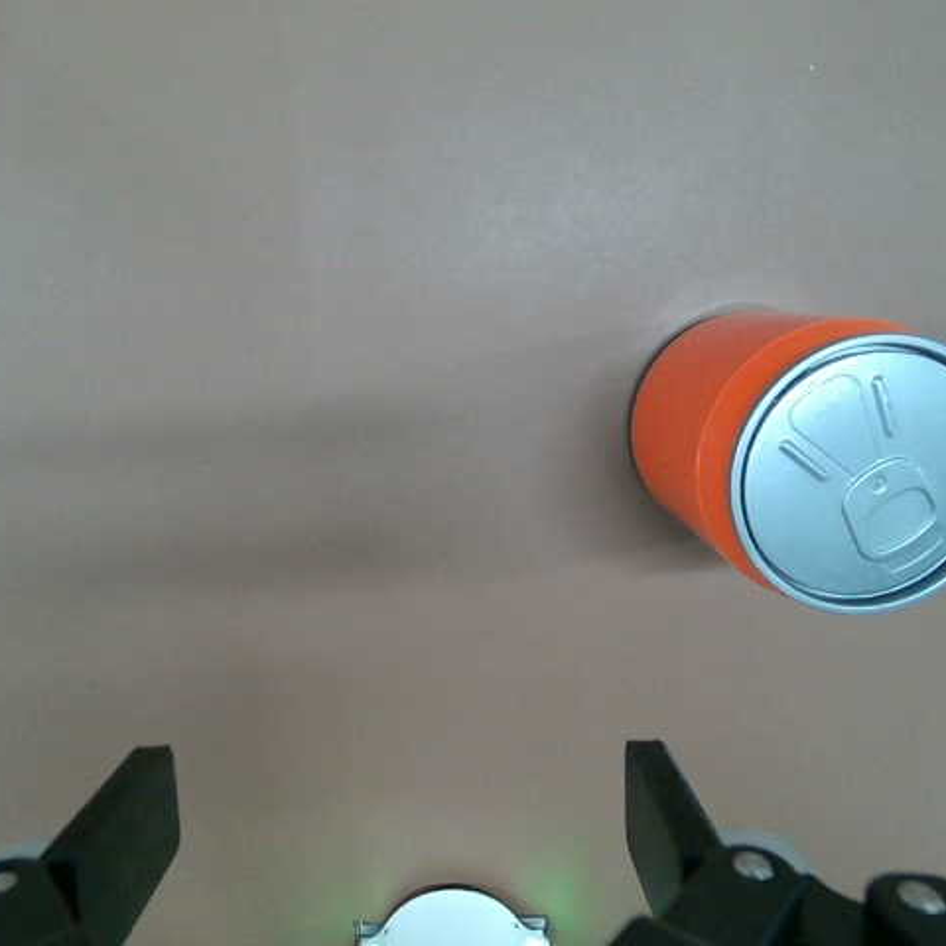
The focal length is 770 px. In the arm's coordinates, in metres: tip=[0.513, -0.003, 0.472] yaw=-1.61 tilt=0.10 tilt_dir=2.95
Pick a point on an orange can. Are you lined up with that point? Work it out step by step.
Orange can: at (814, 475)
Where the gripper would land: (442, 425)
Error right in the image ≈ 0.217 m
Error up in the image ≈ 0.000 m
Image right, in the arm's axes = (cos(yaw), sin(yaw)) = (cos(-1.61), sin(-1.61)) = (-0.039, -0.999)
Image up, in the arm's axes = (-sin(yaw), cos(yaw)) = (0.999, -0.039)
Move = error right · image right + error up · image up = 0.217 · (-0.039, -0.999) + 0.000 · (0.999, -0.039) = (-0.008, -0.217) m
Target = tip + move = (0.513, -0.003) + (-0.008, -0.217) = (0.505, -0.220) m
Length of the move = √((-0.008)² + (-0.217)²) = 0.217 m
Lined up (within 0.02 m)? 0.217 ≥ 0.02, so no
